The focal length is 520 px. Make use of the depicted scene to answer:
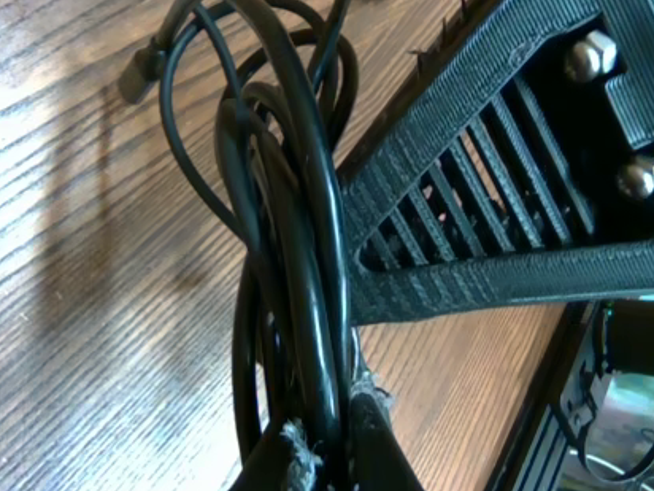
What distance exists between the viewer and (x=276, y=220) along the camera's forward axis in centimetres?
7.9

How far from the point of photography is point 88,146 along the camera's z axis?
193 millimetres

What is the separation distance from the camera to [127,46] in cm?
20.3

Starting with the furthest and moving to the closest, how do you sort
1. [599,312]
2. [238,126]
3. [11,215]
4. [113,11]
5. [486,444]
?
[599,312] > [486,444] > [113,11] > [11,215] > [238,126]

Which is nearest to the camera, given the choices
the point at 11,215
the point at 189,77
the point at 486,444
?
the point at 11,215

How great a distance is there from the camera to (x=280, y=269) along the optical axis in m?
0.08

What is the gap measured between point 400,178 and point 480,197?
0.01 meters

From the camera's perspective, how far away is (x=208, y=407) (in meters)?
0.23

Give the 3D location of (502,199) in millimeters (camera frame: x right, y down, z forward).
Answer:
(30, -8, 88)

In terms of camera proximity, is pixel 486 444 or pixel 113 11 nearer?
pixel 113 11

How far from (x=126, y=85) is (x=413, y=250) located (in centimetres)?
15.5

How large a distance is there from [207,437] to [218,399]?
0.02 m

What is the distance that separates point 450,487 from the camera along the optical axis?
0.34m

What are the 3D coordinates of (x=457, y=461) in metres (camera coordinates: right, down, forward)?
(0.088, 0.145, 0.347)

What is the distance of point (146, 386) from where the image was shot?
20.9 centimetres

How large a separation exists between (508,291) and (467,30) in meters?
0.04

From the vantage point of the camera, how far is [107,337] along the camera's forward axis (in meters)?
0.20

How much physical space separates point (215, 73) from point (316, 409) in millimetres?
188

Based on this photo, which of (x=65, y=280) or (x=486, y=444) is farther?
(x=486, y=444)

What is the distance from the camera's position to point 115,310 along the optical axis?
0.20 meters

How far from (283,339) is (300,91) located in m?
0.04

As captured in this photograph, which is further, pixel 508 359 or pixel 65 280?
pixel 508 359

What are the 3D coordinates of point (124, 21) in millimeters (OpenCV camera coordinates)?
(-80, -88, 202)
